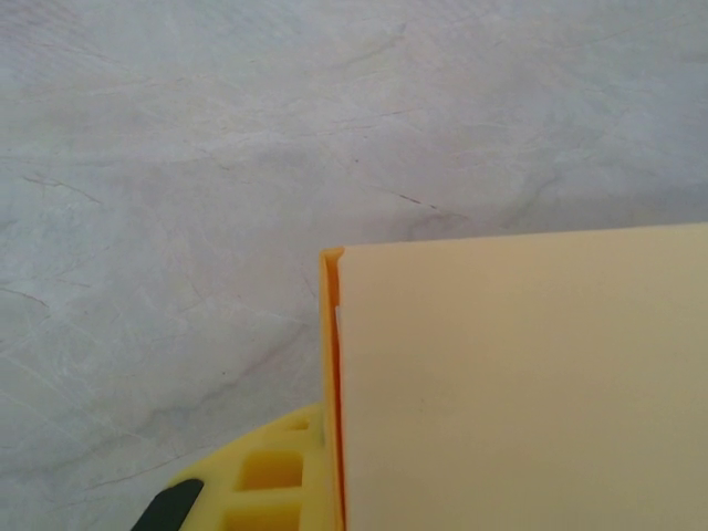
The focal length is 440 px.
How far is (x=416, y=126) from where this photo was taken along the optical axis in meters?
0.22

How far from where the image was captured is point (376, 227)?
189mm

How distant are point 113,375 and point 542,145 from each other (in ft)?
0.70

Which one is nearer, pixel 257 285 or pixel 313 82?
pixel 257 285

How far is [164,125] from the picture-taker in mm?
233

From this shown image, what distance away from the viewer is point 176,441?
148 mm

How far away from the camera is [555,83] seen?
230 mm

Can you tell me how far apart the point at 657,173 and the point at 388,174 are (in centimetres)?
12.1

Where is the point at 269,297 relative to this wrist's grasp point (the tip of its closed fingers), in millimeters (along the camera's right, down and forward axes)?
(-32, -23, 82)

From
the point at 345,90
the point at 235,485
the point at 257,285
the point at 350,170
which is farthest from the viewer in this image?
the point at 345,90

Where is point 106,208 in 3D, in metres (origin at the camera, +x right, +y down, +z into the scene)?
(-0.115, -0.028, 0.205)

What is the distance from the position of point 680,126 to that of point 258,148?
20.7cm

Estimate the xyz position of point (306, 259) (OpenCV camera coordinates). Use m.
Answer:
(-0.017, -0.003, 0.183)

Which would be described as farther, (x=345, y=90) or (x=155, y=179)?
(x=345, y=90)

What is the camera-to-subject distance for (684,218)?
18.1 centimetres

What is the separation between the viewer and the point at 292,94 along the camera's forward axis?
9.43 inches

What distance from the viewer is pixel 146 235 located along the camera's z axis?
195 millimetres

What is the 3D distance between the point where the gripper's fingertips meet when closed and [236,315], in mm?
92

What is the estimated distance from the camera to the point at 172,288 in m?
0.18

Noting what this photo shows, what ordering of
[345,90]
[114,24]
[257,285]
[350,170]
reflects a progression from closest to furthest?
[257,285], [350,170], [345,90], [114,24]

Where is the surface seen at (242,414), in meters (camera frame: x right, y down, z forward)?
(-0.037, 0.051, 0.151)

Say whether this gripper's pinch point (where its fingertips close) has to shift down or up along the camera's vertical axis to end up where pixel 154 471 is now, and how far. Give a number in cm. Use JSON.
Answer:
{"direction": "down", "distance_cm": 3.3}

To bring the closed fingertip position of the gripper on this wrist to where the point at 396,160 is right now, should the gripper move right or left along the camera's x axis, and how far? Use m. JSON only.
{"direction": "right", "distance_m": 0.023}

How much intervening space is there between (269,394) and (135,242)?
96 millimetres

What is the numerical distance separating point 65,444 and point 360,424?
0.14m

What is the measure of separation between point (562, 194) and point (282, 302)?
0.430 ft

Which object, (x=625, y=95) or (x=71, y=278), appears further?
(x=625, y=95)
